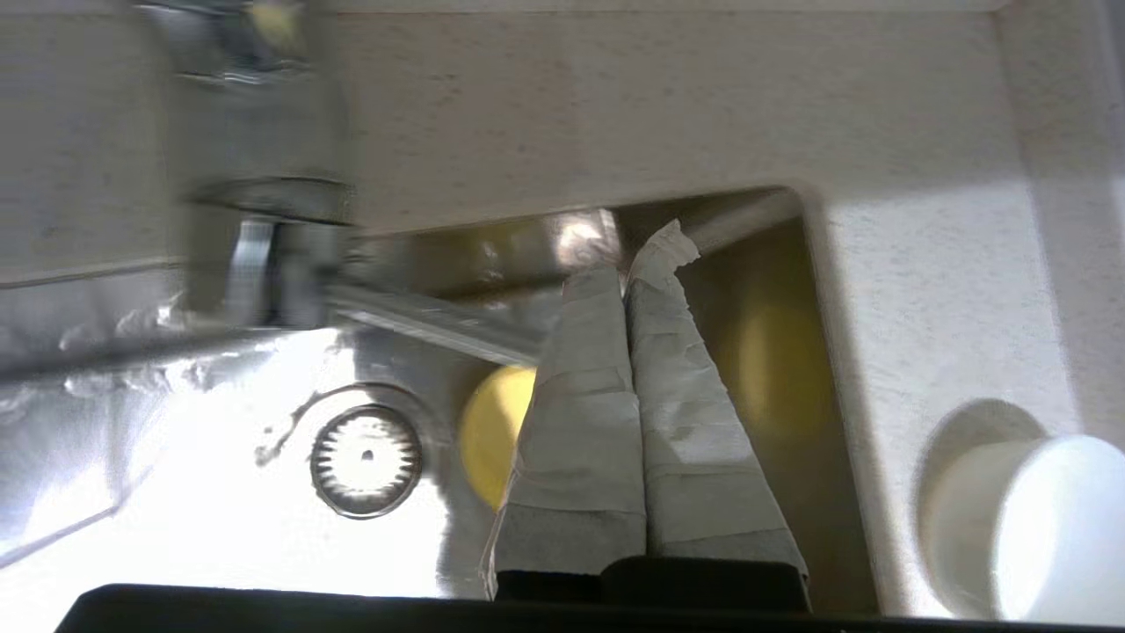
Question: Is the drain's width under 0.16 meters?
Answer: Yes

